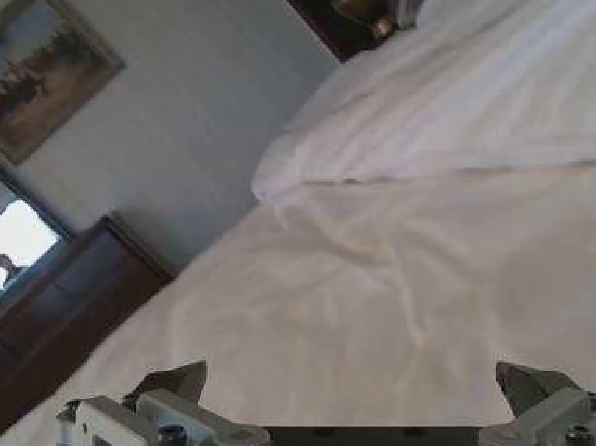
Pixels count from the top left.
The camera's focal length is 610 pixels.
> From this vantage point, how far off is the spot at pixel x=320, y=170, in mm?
Around 1032 mm
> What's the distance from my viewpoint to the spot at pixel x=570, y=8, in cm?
Around 42.5 cm
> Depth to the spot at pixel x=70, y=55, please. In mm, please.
Around 3340 mm
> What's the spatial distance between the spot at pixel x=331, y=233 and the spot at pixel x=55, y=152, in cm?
Around 290.8 cm
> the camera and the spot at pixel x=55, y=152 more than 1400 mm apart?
Yes
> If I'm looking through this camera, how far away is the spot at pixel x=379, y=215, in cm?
Around 70.0 cm
